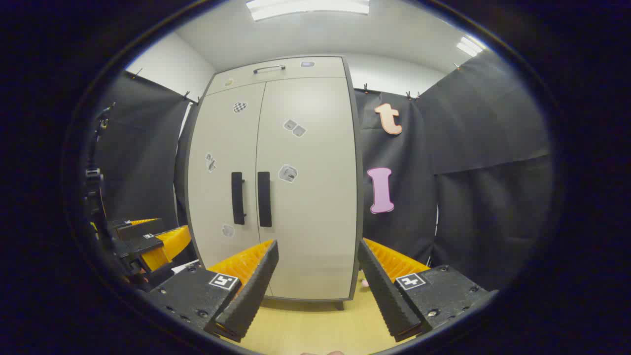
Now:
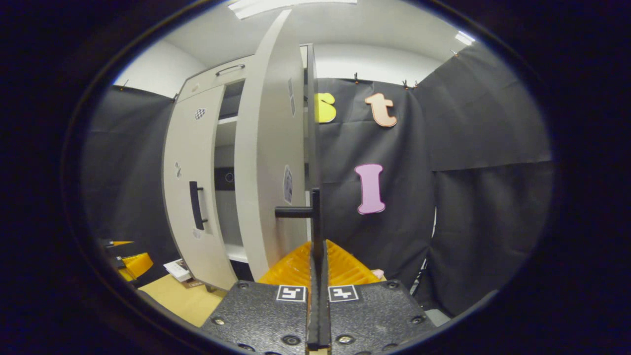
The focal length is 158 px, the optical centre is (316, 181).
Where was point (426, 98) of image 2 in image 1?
[427, 109]
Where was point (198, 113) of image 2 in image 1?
[237, 106]
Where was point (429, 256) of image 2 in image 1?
[433, 253]
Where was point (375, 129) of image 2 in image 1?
[383, 137]
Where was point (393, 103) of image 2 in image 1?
[399, 112]
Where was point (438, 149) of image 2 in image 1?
[438, 154]
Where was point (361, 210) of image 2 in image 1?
[373, 209]
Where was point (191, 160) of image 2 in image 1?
[229, 153]
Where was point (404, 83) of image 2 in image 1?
[408, 94]
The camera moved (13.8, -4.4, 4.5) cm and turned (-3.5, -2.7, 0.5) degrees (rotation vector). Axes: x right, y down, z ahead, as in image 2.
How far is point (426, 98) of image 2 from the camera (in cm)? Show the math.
Match in image 1: (427, 109)
Lens distortion: too large to triangulate
Depth ≈ 73.6 cm
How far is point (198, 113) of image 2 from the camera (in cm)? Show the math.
Match in image 1: (237, 106)
Lens distortion: too large to triangulate
Depth ≈ 34.6 cm
